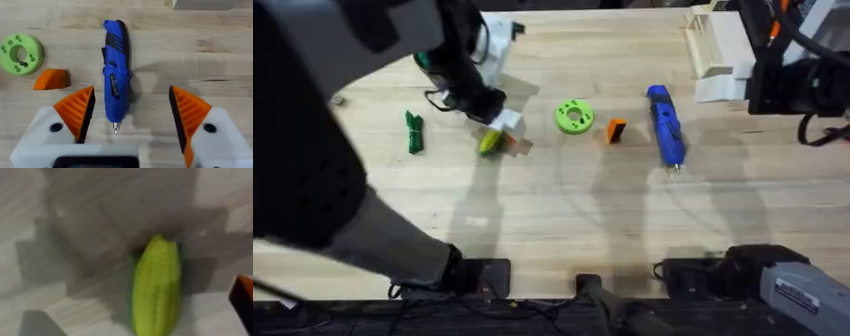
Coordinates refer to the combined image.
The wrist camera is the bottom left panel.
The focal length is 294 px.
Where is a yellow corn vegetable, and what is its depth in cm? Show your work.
Location: (156, 292)
Edges: (133, 291), (181, 294)
Size in the image = √((181 − 133)² + (294 − 291)²) = 48 px
True size ≈ 3.2 cm
Distance from the camera = focal length × true size / size in the image = 294 × 3.2 / 48 = 19.6 cm
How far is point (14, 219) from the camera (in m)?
0.181
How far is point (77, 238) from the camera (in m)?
0.191
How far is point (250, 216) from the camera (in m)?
0.195
